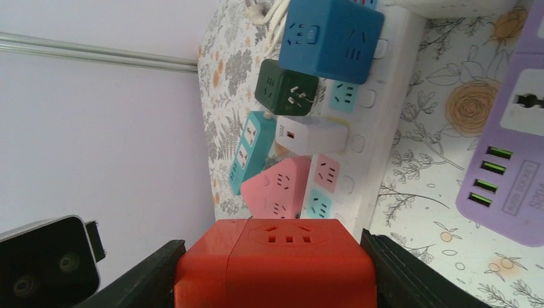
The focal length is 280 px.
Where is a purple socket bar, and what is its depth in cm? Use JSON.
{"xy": [512, 215], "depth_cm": 15.9}
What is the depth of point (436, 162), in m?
0.23
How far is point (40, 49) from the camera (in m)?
0.64
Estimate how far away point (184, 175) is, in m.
0.74
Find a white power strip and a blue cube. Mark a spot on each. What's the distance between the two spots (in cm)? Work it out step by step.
White power strip: pixel (348, 205), depth: about 27.0 cm
Blue cube: pixel (333, 27), depth: about 20.5 cm
Difference in the image plane: about 14.8 cm
Depth difference = 27.0 - 20.5 = 6.5 cm
Distance = sqrt(difference in the image plane^2 + depth difference^2) = sqrt(14.8^2 + 6.5^2) = 16.2 cm
